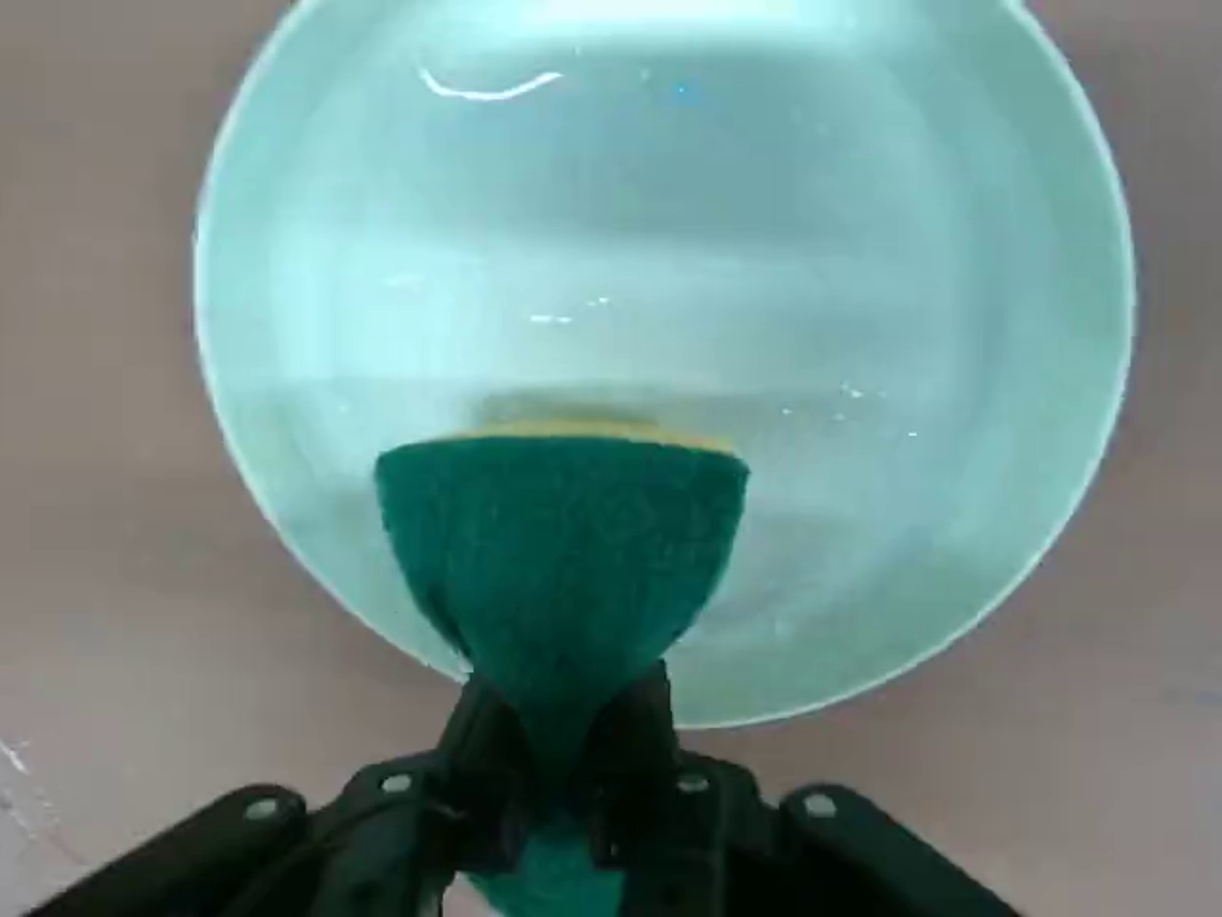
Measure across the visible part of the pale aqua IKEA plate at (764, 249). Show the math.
True size ≈ 18.3 cm
Edge pixels: (203, 363), (1129, 363)
Size in pixels = 1129 − 203 = 926 px
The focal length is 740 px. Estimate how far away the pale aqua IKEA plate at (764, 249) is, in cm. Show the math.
Distance = focal length × true size / size in pixels = 740 × 18.3 / 926 = 14.6 cm
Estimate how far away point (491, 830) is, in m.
0.107
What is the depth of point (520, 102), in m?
0.140
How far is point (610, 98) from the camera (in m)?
0.139
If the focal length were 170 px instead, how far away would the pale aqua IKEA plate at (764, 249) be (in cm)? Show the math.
Distance = focal length × true size / size in pixels = 170 × 18.3 / 926 = 3.4 cm
